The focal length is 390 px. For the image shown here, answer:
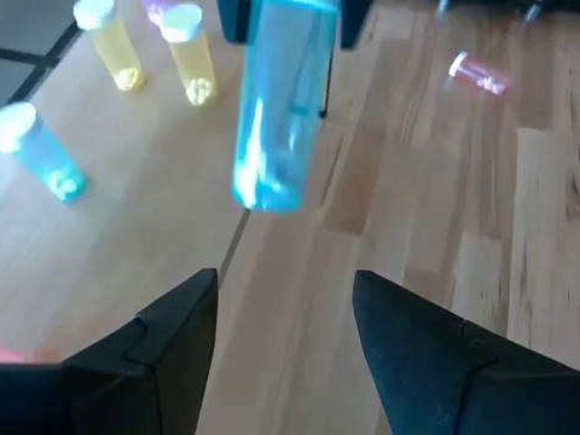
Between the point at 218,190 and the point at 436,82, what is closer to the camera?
the point at 218,190

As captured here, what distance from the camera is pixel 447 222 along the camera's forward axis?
38.4 cm

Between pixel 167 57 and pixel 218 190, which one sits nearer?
pixel 218 190

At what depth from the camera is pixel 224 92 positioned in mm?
277

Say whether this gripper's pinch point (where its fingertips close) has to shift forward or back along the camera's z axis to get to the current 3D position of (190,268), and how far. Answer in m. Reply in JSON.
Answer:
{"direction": "forward", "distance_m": 0.103}

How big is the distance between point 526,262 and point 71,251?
36.6 cm

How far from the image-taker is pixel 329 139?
1.437 feet

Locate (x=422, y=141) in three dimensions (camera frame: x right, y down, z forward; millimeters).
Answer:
(140, -81, 431)

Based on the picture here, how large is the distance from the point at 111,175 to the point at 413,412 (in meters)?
0.23

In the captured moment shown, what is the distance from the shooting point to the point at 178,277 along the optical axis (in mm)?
211

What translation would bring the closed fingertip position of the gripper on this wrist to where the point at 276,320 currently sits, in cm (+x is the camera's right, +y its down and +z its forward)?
(-1.4, 7.1, 23.3)

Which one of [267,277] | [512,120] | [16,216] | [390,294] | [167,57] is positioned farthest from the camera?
[512,120]

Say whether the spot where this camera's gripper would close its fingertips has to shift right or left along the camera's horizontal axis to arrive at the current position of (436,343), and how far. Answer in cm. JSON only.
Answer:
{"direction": "right", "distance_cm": 2.4}

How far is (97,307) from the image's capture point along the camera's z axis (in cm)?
20.4

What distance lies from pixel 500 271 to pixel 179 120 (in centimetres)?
30.0

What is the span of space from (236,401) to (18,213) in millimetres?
214

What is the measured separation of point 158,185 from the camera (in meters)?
0.24

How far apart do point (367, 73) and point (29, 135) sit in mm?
395

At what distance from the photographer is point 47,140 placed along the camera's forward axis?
8.00 inches

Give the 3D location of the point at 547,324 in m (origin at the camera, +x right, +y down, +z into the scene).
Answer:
(0.211, 0.088, 0.336)

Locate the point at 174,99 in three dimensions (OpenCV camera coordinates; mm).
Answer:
(-83, -85, 276)

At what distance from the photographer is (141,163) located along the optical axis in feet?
0.82

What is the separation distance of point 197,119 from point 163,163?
0.136 ft

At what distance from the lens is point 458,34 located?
50.9 cm

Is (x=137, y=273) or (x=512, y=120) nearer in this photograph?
(x=137, y=273)

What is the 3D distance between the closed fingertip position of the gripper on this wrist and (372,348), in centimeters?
2.7

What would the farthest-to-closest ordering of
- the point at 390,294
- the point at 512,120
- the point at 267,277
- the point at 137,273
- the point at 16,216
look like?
the point at 512,120
the point at 267,277
the point at 16,216
the point at 137,273
the point at 390,294
